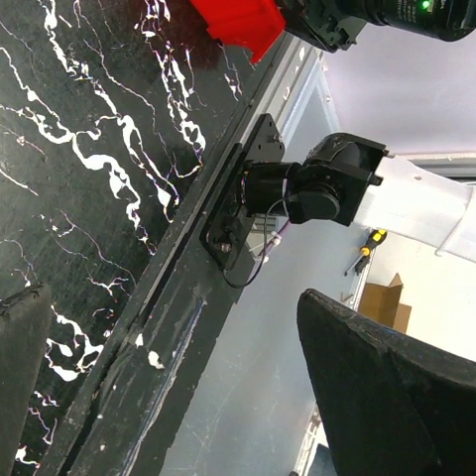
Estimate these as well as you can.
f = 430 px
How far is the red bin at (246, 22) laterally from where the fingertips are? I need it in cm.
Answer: Right: 6.9 cm
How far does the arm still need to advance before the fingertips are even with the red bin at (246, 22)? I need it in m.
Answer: 0.351 m
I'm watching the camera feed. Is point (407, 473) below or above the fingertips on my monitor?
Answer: Below
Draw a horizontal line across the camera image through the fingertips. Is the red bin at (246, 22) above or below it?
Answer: Above
